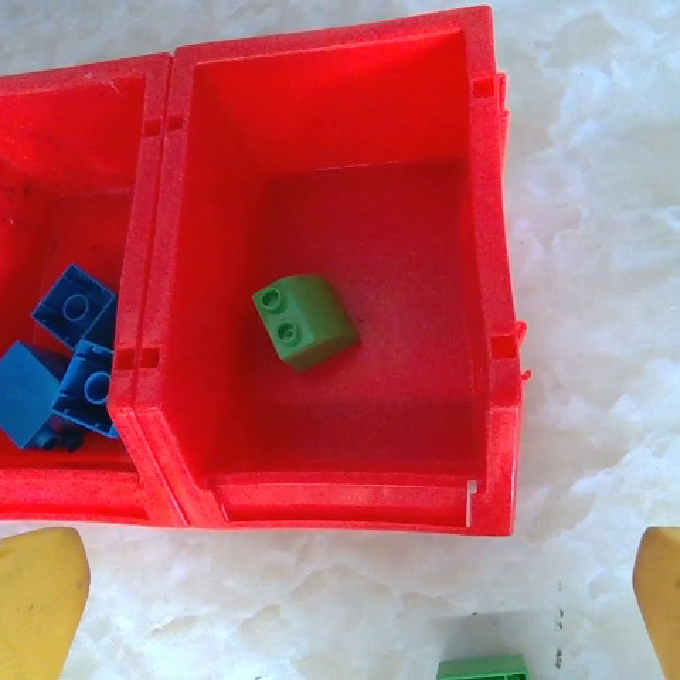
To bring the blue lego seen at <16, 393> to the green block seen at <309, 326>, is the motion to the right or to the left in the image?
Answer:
right
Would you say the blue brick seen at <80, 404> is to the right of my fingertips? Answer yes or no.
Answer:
no
